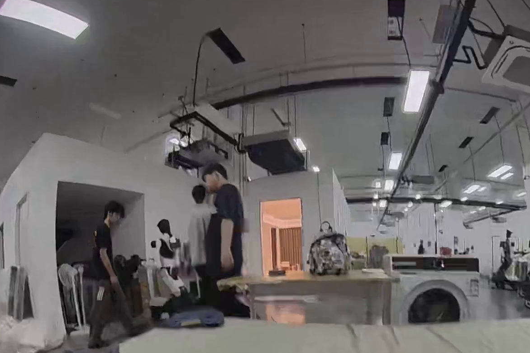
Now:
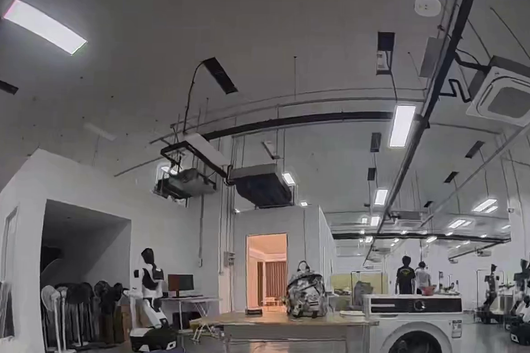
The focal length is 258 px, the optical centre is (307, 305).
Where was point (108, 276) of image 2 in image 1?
[124, 250]
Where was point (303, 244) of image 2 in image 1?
[317, 209]
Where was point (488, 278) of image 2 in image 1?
[503, 244]
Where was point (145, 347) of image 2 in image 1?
[165, 315]
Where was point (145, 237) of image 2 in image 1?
[158, 209]
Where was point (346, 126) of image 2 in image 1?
[358, 90]
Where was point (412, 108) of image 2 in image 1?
[426, 74]
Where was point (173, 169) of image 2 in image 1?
[183, 141]
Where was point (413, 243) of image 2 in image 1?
[427, 207]
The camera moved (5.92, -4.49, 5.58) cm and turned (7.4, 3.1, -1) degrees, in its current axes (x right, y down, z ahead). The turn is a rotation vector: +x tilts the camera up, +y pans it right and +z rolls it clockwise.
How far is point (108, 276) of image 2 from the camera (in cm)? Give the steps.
In image 1: (124, 250)
Lens distortion: too large to triangulate
Depth ≈ 424.6 cm
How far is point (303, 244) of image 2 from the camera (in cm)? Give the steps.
In image 1: (317, 209)
Lens distortion: small
Without the rotation = (317, 209) rotated by (-7.4, -3.1, 1) degrees = (304, 246)
Parallax in y = 246 - 244 = 2 px, too small to triangulate
Depth ≈ 651.1 cm
